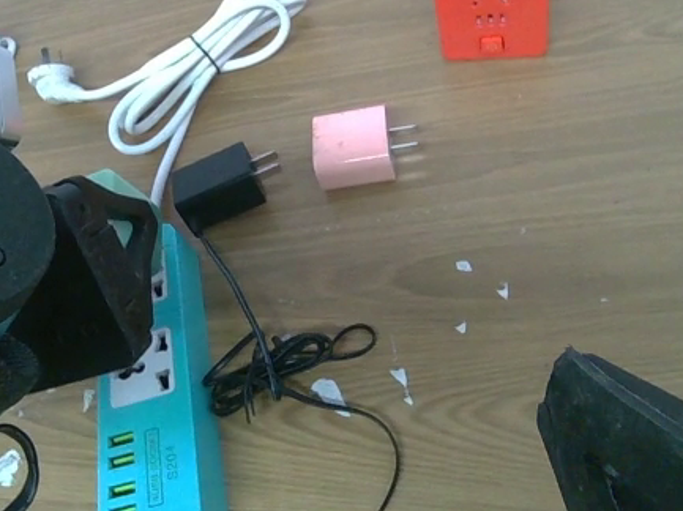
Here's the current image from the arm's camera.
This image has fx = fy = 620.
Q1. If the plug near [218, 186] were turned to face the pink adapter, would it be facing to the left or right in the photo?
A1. right

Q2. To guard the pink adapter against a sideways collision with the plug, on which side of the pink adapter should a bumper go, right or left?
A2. left

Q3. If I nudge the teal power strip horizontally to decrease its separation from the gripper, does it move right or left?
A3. right

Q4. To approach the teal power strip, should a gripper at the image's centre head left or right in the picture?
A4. left

